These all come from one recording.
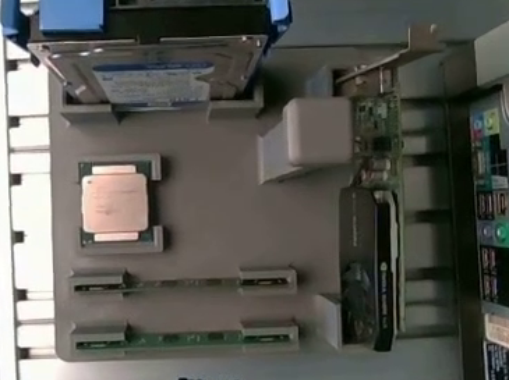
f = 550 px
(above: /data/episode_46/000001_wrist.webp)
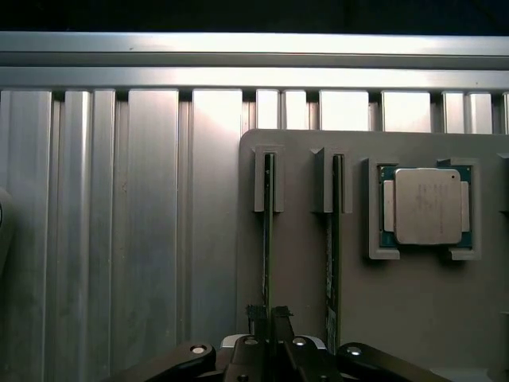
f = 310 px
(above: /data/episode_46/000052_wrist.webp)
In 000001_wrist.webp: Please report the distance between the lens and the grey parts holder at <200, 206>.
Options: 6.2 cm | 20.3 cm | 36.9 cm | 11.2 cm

36.9 cm

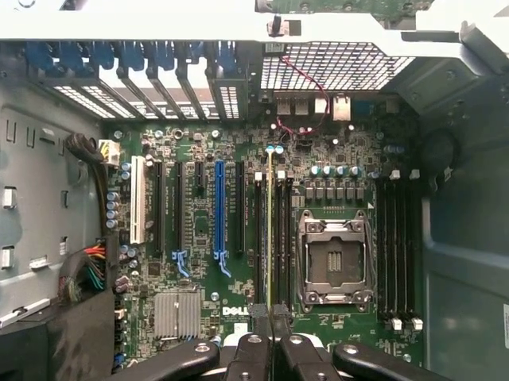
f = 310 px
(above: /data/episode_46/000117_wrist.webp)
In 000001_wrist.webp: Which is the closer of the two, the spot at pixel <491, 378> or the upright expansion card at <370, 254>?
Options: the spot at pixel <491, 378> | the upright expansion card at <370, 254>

the upright expansion card at <370, 254>

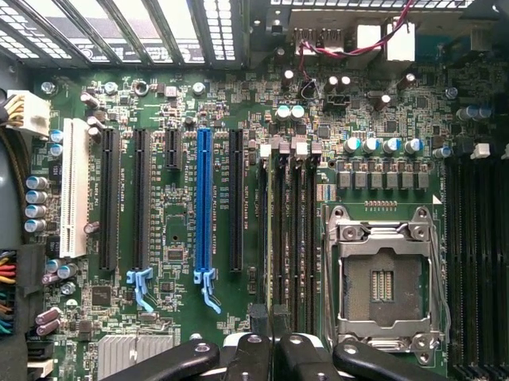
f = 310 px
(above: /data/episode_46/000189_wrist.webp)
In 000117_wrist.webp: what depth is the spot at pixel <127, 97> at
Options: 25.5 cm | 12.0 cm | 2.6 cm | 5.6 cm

25.5 cm

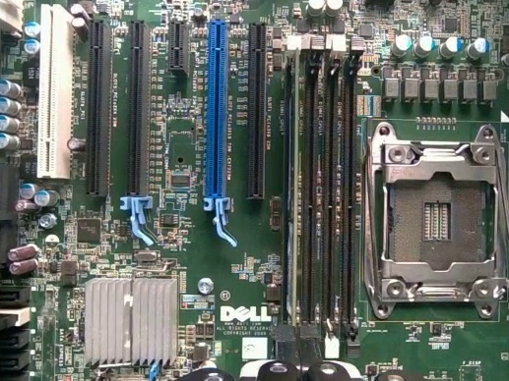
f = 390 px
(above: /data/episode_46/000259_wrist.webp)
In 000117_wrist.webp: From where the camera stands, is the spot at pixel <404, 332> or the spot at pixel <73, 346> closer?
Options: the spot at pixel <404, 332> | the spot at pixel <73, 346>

the spot at pixel <73, 346>

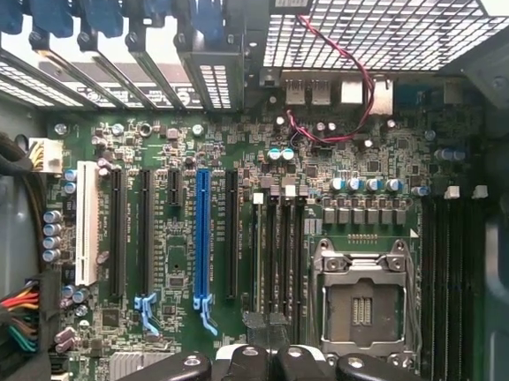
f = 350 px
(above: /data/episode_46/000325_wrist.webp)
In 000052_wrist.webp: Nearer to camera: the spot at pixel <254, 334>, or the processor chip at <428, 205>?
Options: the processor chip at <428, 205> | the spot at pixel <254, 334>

the spot at pixel <254, 334>

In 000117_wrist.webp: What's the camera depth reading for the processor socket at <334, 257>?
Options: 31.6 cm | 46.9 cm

31.6 cm

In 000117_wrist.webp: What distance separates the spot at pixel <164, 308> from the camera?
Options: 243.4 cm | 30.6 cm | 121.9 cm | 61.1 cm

30.6 cm

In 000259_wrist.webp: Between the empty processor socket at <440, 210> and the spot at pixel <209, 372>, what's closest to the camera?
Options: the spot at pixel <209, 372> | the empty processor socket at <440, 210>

the spot at pixel <209, 372>

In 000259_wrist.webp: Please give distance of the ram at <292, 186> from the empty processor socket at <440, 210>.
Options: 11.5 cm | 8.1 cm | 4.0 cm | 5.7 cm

8.1 cm

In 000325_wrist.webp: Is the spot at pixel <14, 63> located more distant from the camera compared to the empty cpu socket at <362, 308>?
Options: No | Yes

No

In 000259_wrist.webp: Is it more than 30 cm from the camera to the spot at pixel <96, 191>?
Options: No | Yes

No

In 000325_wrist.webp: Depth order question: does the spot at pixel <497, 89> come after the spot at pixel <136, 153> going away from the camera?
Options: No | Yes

No

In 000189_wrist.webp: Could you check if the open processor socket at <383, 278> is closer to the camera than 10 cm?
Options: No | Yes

No

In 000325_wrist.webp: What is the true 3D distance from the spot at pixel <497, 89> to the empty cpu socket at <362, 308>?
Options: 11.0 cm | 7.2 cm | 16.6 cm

16.6 cm

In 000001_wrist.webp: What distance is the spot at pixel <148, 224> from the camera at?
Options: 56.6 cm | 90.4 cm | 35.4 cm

35.4 cm

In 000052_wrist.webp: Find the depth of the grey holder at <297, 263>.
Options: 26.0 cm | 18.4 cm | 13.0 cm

18.4 cm

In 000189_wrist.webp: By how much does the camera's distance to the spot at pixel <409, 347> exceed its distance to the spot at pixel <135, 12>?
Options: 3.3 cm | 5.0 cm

5.0 cm

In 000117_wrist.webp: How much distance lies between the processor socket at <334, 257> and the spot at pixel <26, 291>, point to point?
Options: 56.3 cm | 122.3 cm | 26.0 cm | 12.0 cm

26.0 cm

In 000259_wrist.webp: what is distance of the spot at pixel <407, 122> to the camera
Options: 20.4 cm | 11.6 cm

20.4 cm

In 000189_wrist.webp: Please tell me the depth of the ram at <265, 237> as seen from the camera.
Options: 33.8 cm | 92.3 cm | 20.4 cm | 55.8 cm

20.4 cm

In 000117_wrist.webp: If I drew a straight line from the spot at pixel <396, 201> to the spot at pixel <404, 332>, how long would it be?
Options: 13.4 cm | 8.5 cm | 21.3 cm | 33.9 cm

13.4 cm

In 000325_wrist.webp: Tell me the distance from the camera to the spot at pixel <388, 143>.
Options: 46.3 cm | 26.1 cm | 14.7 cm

26.1 cm

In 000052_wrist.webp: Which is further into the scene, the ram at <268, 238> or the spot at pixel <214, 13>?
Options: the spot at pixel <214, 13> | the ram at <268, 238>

the spot at pixel <214, 13>

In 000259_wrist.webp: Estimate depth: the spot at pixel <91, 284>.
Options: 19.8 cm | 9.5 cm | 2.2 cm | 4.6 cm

19.8 cm

